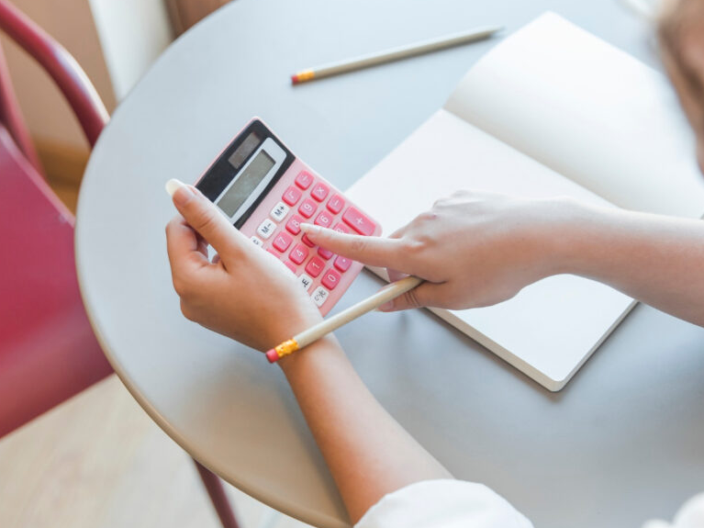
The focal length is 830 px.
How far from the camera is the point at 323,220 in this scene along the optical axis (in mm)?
680

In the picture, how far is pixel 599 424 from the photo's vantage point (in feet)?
1.98

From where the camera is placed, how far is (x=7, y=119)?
3.47 feet

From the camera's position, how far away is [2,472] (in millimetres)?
1276

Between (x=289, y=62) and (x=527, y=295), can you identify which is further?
(x=289, y=62)

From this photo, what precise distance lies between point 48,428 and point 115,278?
0.72 metres

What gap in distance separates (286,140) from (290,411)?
10.8 inches

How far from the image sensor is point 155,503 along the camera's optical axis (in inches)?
48.7

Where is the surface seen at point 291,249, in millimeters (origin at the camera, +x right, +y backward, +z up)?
(-48, -666, 12)

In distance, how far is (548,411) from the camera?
0.61m

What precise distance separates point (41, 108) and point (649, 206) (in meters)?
1.16

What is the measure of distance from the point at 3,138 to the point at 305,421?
0.63 m

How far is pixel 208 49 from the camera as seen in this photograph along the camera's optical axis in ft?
2.78

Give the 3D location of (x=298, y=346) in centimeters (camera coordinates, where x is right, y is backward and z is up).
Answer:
(-4, -60, -6)

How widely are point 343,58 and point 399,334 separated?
32cm

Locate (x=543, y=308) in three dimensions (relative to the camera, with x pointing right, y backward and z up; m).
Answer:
(0.15, -0.66, -0.04)

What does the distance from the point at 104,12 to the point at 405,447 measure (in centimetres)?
100

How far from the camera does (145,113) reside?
80 centimetres

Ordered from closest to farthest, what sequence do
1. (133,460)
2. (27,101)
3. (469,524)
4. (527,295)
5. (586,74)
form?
(469,524) < (527,295) < (586,74) < (133,460) < (27,101)

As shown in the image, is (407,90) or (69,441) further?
(69,441)

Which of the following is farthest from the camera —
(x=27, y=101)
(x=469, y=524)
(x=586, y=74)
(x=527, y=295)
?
(x=27, y=101)

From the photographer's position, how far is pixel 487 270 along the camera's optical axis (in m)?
0.62

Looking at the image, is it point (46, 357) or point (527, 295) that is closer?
point (527, 295)
